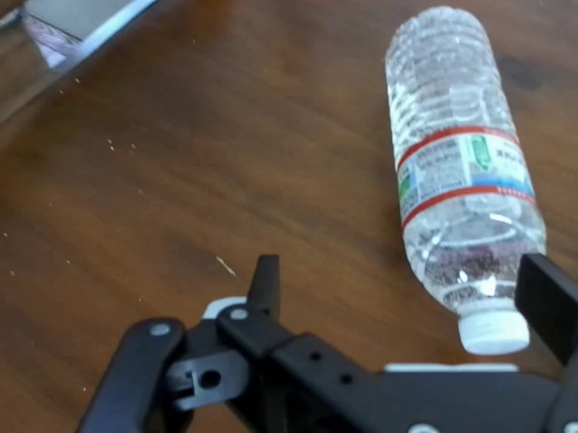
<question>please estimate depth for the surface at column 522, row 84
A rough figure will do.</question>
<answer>around 316 mm</answer>
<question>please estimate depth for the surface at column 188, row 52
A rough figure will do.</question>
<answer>around 335 mm</answer>
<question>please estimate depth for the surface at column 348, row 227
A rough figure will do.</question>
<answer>around 253 mm</answer>
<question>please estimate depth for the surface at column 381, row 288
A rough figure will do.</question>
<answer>around 233 mm</answer>
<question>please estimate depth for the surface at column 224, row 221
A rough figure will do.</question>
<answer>around 257 mm</answer>
